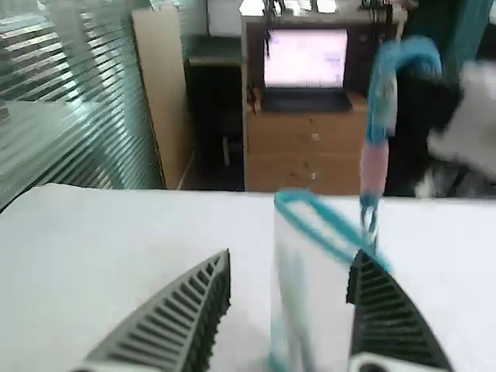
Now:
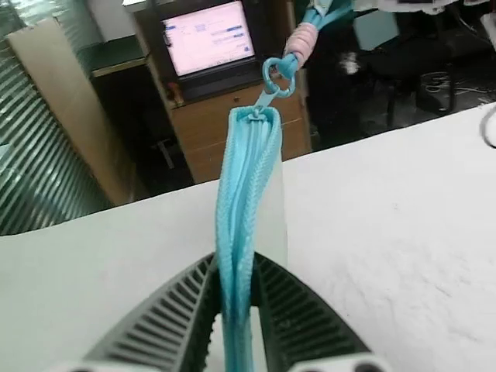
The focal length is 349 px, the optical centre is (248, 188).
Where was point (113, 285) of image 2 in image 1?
[149, 266]
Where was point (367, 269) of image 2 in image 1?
hidden
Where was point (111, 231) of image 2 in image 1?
[161, 214]
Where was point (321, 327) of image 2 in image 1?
on the gripper
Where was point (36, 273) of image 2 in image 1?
[88, 229]
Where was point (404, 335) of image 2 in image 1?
out of view
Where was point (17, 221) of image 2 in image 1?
[83, 172]
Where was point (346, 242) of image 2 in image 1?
hidden
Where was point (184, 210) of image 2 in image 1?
[231, 219]
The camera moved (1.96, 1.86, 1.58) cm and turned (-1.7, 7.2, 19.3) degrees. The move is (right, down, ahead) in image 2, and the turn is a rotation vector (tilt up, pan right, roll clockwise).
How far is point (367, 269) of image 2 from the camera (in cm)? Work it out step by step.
Same point in image 1: hidden, so can't triangulate
Depth by eye ~ 40.2 cm
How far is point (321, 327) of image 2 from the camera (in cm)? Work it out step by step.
Same point in image 1: it moves with the camera, so can't triangulate
Depth by eye ~ 9.4 cm
